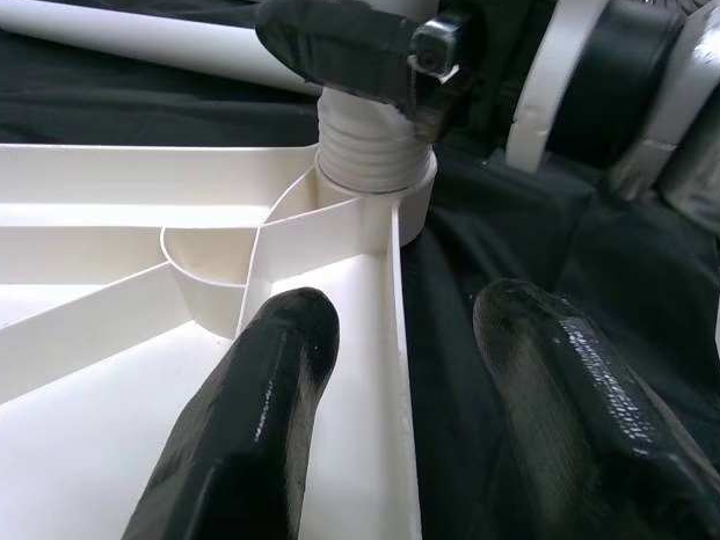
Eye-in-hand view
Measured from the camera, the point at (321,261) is 0.214 meters away.
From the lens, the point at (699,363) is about 0.207 meters away.
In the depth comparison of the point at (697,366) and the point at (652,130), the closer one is the point at (652,130).
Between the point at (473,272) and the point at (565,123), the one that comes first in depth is the point at (565,123).
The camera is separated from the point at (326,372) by 0.091 meters.
